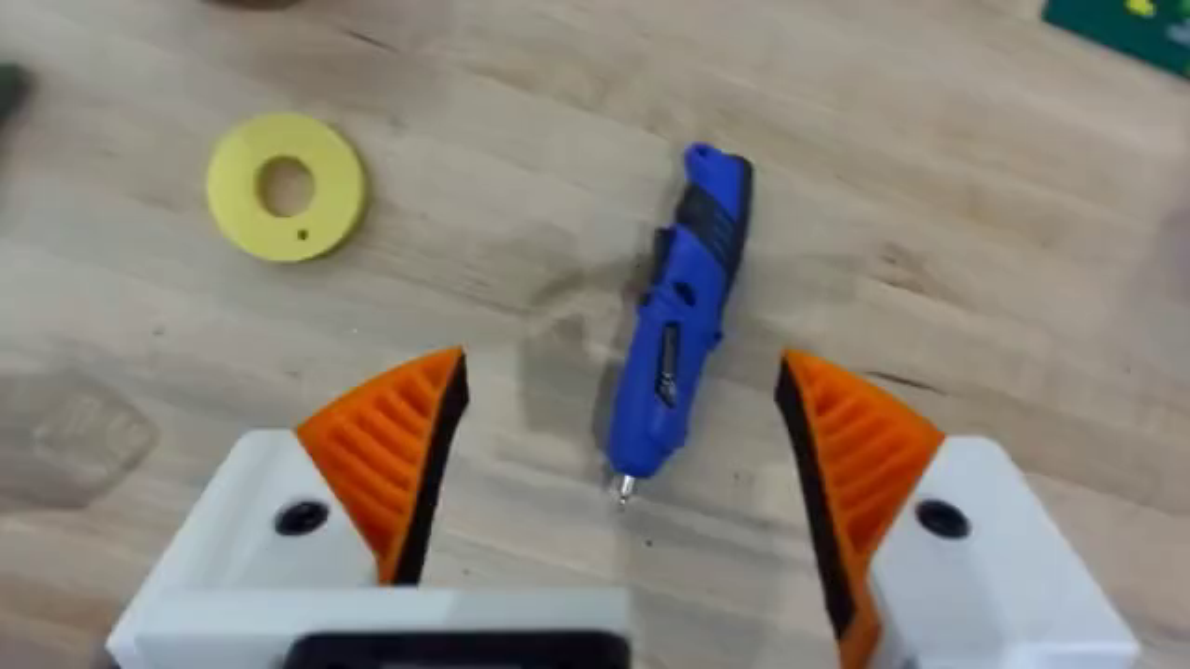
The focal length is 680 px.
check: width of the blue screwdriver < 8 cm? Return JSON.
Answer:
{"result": true}
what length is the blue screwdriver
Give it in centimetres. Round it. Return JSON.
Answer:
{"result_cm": 20}
